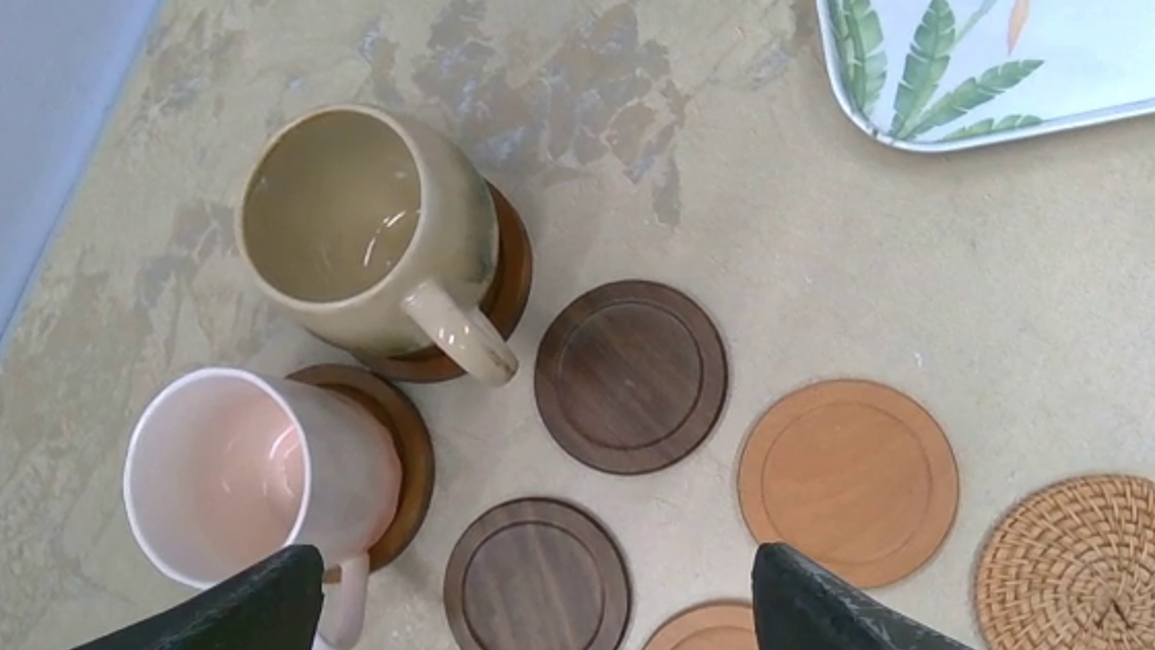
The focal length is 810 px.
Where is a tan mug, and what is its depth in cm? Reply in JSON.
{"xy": [370, 238], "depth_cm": 38.4}
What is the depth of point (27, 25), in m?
0.433
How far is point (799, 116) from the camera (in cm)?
36.5
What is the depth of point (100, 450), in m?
0.449
